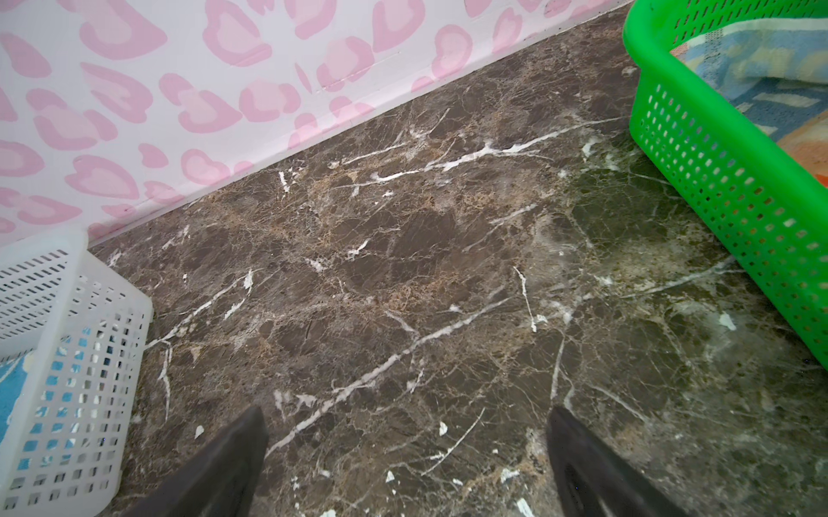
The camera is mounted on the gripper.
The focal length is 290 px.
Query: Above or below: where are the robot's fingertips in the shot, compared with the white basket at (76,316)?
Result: The robot's fingertips appear below the white basket at (76,316) in the shot.
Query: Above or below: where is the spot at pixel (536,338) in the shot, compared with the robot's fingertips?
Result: In the shot, the spot at pixel (536,338) is above the robot's fingertips.
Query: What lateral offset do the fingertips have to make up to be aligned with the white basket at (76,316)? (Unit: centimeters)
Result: To be in line with the white basket at (76,316), the fingertips should slide 27.5 cm to the left.
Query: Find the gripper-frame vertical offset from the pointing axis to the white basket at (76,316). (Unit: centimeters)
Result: The gripper's vertical error to the white basket at (76,316), expressed in its own frame, is 6.4 cm down.
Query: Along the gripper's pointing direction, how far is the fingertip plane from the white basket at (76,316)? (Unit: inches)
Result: The fingertips would draw level with the white basket at (76,316) after a forward move of 5.6 in.
